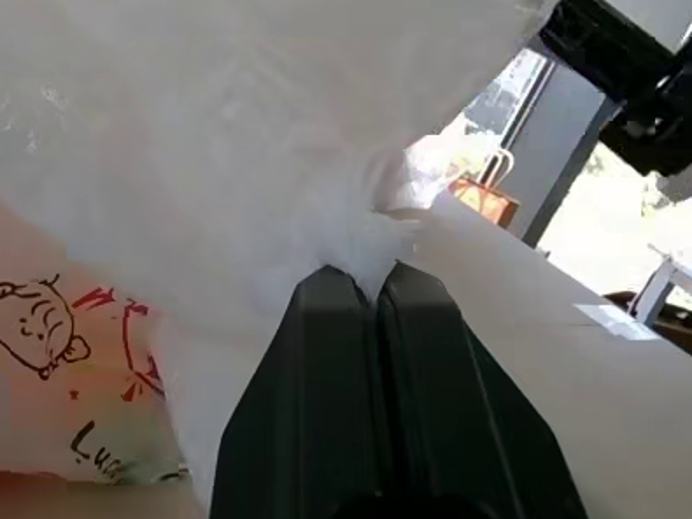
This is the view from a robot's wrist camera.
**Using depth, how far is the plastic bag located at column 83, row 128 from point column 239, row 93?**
2.8 cm

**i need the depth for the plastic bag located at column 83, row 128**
11.3 cm

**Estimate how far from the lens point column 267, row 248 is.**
10.4 cm

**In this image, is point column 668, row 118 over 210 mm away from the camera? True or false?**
True

